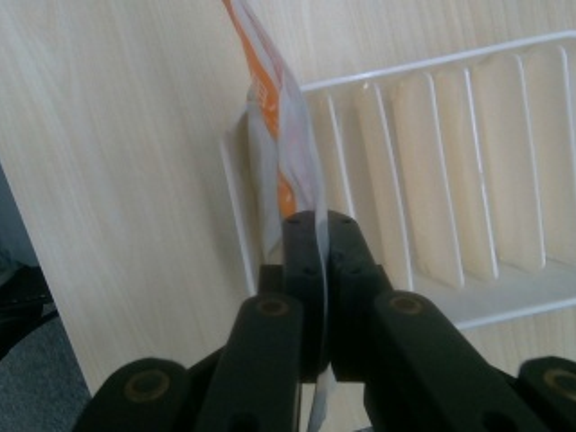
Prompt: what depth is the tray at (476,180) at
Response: That's 23.9 centimeters.

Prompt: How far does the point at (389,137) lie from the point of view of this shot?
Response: The camera is 25.8 centimeters from the point at (389,137).

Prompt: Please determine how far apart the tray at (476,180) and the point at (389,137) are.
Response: The distance is about 5.9 centimeters.

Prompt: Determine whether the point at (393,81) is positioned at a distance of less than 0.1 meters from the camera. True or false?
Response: False.

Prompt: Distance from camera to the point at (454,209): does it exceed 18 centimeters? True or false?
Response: True.

